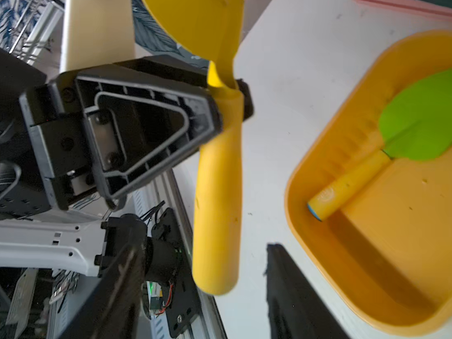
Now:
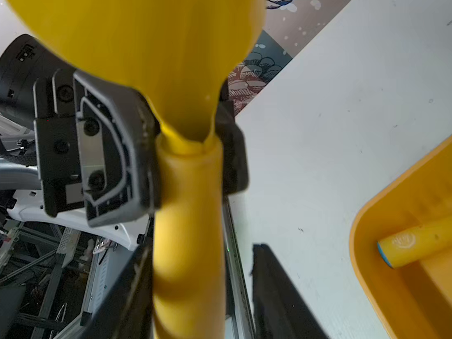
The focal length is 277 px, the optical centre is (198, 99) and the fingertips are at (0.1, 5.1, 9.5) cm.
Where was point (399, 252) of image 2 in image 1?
[323, 206]
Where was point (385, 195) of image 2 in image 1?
[306, 160]
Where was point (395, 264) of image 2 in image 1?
[322, 217]
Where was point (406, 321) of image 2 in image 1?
[334, 259]
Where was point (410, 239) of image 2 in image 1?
[330, 192]
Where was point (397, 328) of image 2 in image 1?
[331, 270]
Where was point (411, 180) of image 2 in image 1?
[323, 143]
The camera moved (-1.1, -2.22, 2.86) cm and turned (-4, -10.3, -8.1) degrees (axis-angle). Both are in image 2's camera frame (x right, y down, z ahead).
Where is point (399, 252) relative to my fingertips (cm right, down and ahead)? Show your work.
Match in image 1: (323, 206)
Lens distortion: small
Corrected for the turn = (323, 206) rotated by (4, 10.3, 8.1) degrees = (367, 215)
Disparity in y = 215 - 252 = -37 px
Pixels from centre = 215 - 99 = 116 px
Depth = (focal length * move down - pixels from centre * move ahead) / disparity = (277 * (-2.22) - 116 * 2.86) / (-37) = (-614.94 - 331.76) / (-37) = -946.7 / (-37) = 25.6 cm
Right of the camera ~ 18.6 cm
Down from the camera ~ 13.2 cm
Offset = (right, down, depth) - fingertips = (18.6, 13.2, 25.6) - (0.1, 5.1, 9.5) = (18.5, 8.1, 16.1) cm
Is that point where the fingertips would close? no
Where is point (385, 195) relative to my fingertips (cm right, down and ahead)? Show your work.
Match in image 1: (306, 160)
Lens distortion: small
Corrected for the turn = (306, 160) rotated by (4, 10.3, 8.1) degrees = (356, 164)
Disparity in y = 164 - 195 = -31 px
Pixels from centre = 164 - 99 = 65 px
Depth = (focal length * move down - pixels from centre * move ahead) / disparity = (277 * (-2.22) - 65 * 2.86) / (-31) = (-614.94 - 185.9) / (-31) = -800.84 / (-31) = 25.8 cm
Right of the camera ~ 17.4 cm
Down from the camera ~ 8.3 cm
Offset = (right, down, depth) - fingertips = (17.4, 8.3, 25.8) - (0.1, 5.1, 9.5) = (17.3, 3.2, 16.3) cm
Is that point where the fingertips would close? no
